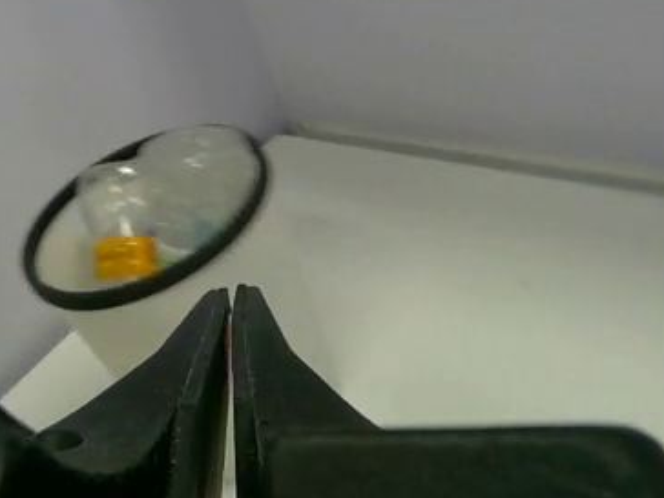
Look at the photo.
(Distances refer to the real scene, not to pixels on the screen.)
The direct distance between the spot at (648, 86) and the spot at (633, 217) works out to 0.123 meters.
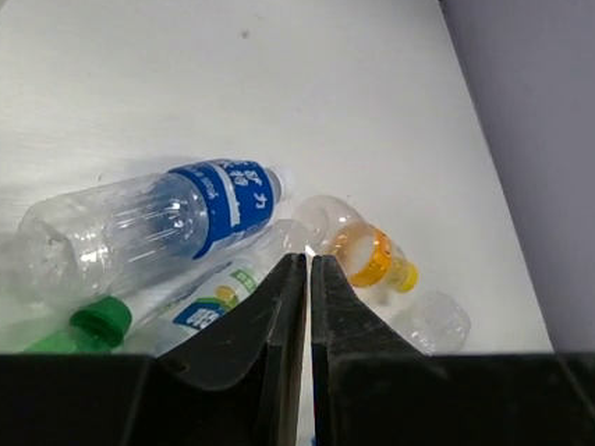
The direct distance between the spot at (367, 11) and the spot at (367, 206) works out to 0.316 meters.
